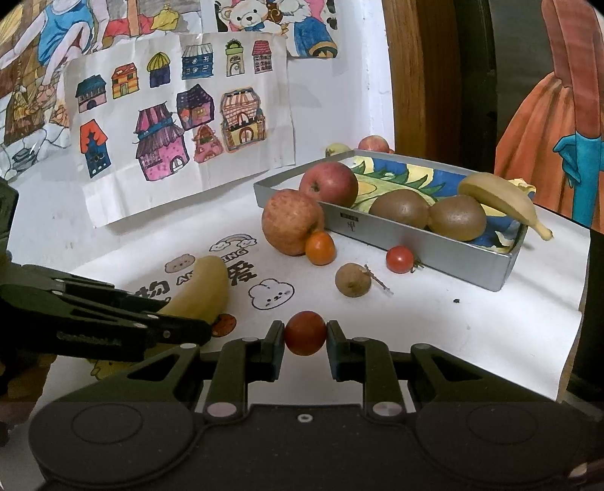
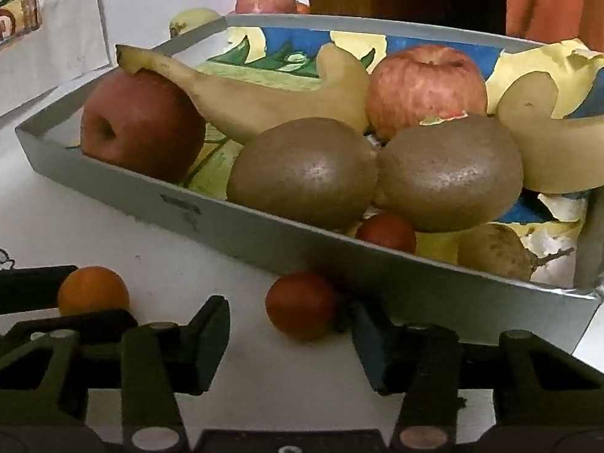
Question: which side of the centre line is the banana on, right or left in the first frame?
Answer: right

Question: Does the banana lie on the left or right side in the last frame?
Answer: right

